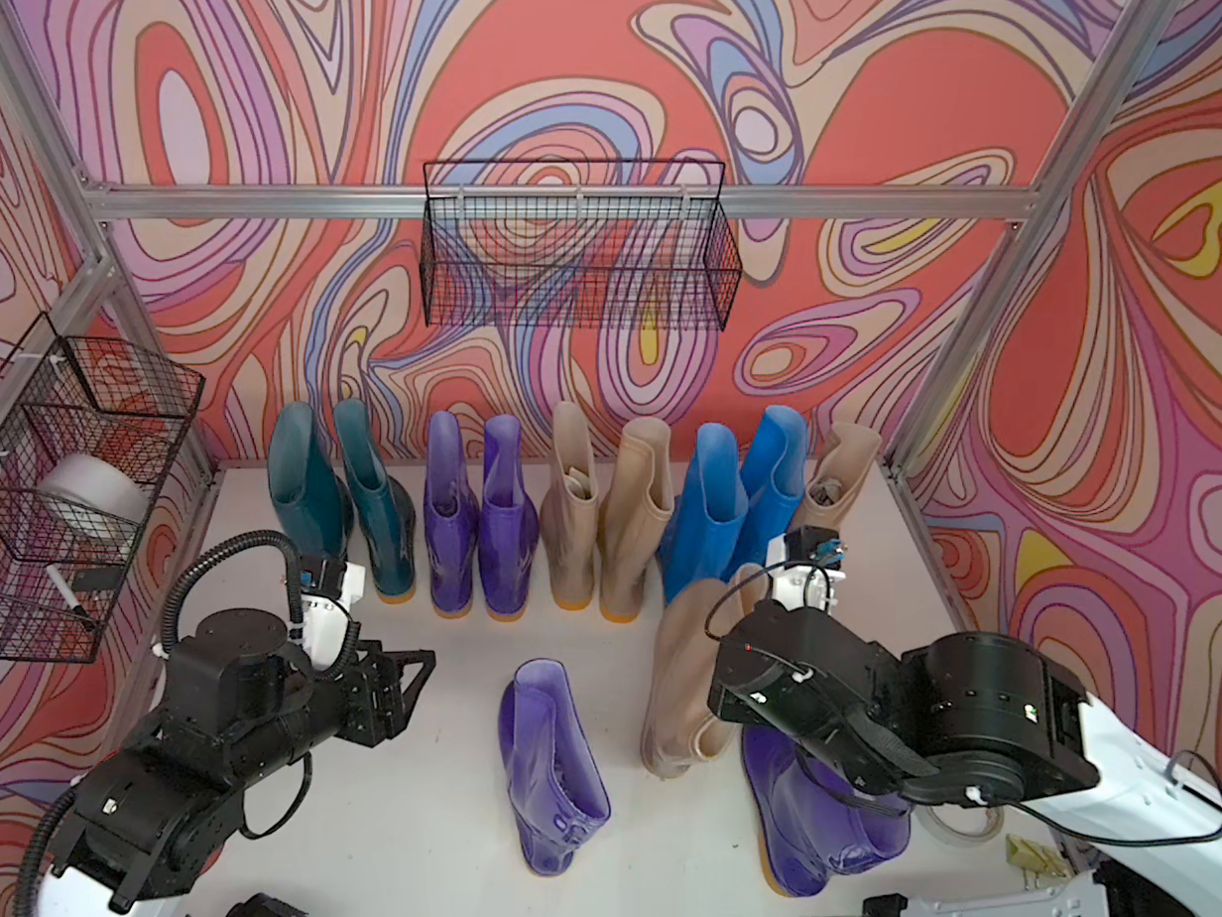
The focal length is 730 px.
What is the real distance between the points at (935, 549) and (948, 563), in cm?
3.6
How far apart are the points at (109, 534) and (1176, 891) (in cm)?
86.9
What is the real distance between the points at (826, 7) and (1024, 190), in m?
0.36
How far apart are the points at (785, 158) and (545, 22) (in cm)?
33.4
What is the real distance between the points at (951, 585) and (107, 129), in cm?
130.6
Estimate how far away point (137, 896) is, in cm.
40.6
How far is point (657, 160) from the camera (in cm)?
90.0
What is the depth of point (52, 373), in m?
0.81
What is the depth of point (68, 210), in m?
0.89
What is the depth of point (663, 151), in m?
0.90
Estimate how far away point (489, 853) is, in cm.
83.4
